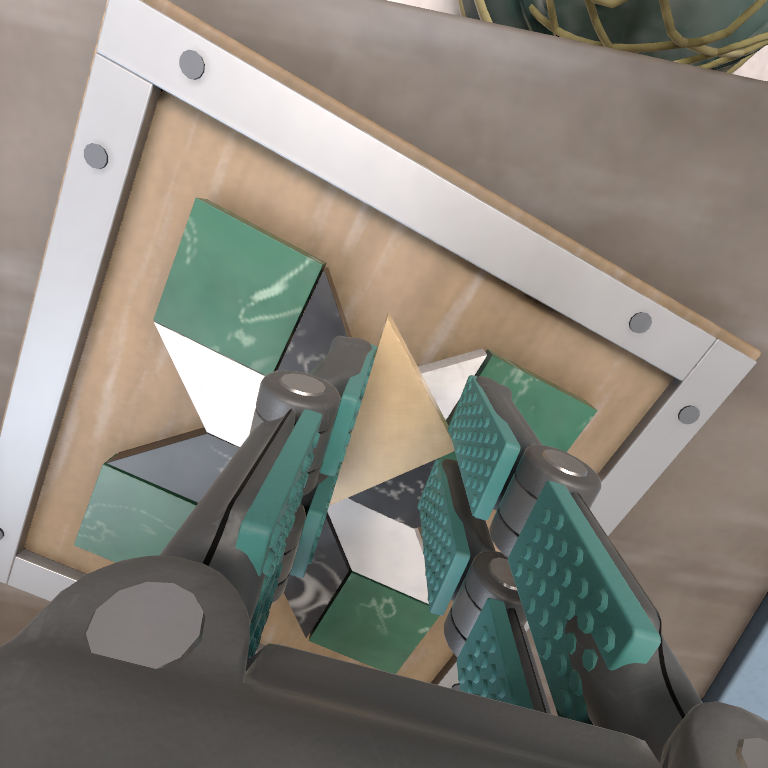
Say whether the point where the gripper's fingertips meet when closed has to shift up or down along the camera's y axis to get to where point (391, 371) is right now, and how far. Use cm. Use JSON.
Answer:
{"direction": "up", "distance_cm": 2.5}

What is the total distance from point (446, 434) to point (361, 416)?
0.027 m

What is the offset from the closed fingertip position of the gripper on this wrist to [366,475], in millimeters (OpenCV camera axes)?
(-10, 9, 19)

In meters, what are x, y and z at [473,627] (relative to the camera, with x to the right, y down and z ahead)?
(0.019, 0.053, 0.096)

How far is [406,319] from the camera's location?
17.7 cm

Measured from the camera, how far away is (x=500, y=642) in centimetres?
8.4

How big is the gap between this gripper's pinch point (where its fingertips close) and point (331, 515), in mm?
83

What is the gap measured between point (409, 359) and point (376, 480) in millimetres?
43

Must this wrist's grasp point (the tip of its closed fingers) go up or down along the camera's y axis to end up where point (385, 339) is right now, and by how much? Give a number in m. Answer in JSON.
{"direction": "up", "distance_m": 0.034}

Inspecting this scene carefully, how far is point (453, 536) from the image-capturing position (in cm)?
11.0

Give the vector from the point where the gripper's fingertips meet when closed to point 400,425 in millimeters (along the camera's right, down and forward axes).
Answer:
(1, -8, 13)

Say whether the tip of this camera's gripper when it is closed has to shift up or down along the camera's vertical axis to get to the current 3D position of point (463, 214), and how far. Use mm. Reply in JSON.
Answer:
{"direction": "up", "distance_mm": 81}

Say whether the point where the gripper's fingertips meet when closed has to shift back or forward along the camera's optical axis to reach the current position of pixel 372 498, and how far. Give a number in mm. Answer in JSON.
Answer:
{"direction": "forward", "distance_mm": 66}

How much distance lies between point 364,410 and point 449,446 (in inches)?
1.16

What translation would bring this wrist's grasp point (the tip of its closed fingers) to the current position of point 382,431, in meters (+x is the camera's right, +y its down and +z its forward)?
(-0.005, -0.006, 0.013)

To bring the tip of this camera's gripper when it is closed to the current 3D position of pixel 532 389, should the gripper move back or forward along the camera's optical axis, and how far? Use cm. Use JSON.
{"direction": "forward", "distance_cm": 4.7}

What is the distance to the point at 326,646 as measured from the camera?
22.3cm

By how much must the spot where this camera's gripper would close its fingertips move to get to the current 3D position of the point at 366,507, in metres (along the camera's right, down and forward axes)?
(-0.012, 0.033, 0.067)

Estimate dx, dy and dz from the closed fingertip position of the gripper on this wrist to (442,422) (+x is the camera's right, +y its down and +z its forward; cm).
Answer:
(1.4, -0.9, 1.2)

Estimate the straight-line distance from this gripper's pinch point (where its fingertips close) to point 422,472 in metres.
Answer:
0.064
